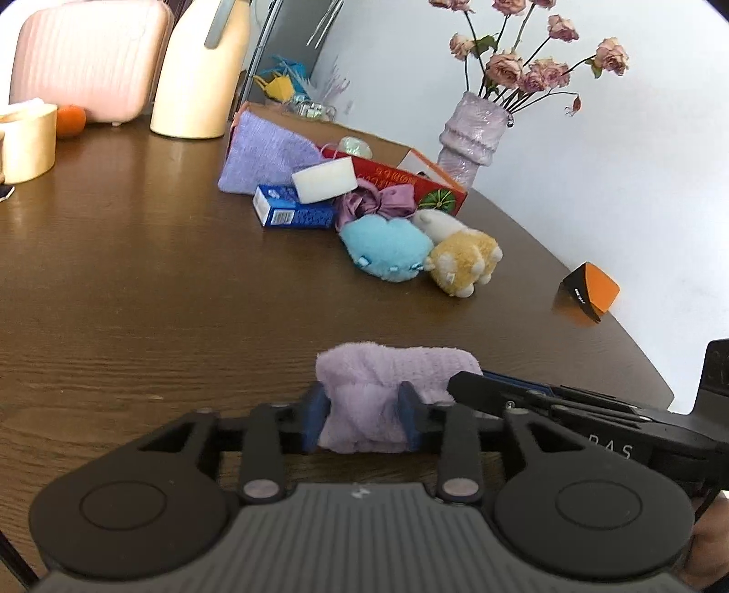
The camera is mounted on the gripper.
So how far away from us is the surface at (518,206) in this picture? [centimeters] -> 82.5 centimeters.
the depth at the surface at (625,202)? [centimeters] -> 54.8 centimeters.
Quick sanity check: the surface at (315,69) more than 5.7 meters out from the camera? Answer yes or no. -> No.
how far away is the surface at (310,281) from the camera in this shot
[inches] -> 10.9 inches.
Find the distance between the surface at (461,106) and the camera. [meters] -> 0.660 meters.
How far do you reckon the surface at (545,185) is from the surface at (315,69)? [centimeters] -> 264.5 centimeters.
